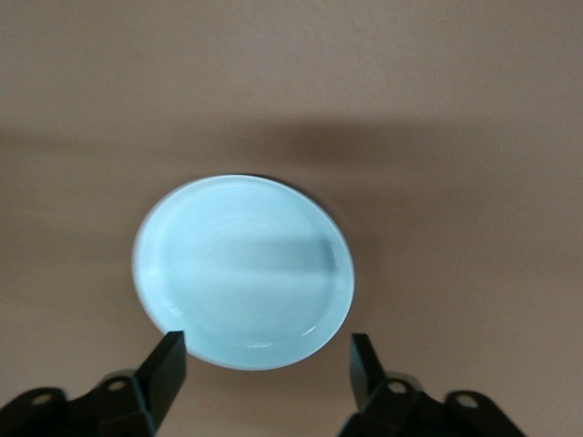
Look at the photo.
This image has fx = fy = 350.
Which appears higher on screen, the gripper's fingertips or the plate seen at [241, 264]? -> the plate seen at [241, 264]
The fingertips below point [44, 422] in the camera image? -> nope
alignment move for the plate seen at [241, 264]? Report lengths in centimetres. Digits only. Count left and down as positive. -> (+3.4, -0.3)
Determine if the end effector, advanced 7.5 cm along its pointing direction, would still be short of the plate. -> yep
